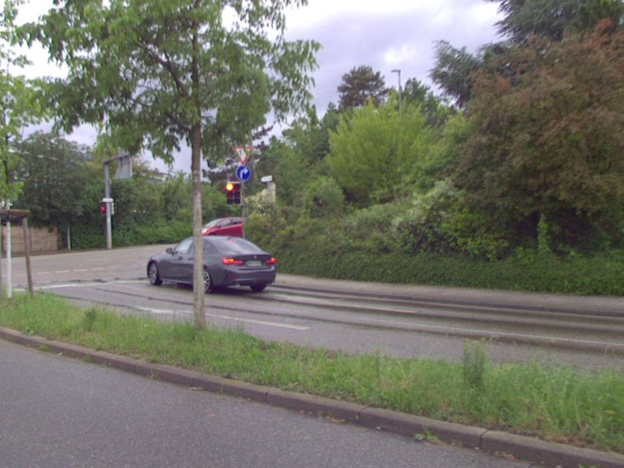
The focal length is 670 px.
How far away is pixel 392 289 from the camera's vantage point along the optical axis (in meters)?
17.3

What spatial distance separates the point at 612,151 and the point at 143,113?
38.9ft

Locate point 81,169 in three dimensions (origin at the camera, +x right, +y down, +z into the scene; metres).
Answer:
(-16.53, -4.50, 46.11)

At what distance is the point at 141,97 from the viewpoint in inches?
332

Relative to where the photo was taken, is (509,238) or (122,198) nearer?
(509,238)

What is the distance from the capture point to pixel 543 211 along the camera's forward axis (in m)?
15.9

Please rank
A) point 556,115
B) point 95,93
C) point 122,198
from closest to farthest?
point 95,93 < point 556,115 < point 122,198

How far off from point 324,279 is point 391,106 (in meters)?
9.44

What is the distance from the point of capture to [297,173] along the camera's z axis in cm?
7772

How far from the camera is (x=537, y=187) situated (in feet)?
51.6

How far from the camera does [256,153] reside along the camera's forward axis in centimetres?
931

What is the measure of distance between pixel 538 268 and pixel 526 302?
1.90m

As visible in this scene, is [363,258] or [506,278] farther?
[363,258]

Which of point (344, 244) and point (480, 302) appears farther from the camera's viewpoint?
point (344, 244)

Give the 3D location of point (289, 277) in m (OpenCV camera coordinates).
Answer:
(-0.74, 1.32, 20.80)

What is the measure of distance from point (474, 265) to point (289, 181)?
60840 mm

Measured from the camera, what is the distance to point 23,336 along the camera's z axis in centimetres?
924

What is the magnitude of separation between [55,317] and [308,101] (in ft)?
17.0

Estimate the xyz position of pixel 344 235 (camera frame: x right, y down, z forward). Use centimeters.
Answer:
(103, 4, 2242)

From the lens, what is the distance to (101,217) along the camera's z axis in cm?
4624

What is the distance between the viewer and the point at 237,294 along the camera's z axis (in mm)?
16859

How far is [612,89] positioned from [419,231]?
5.49m

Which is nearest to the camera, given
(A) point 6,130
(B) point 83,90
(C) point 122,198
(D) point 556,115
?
(B) point 83,90
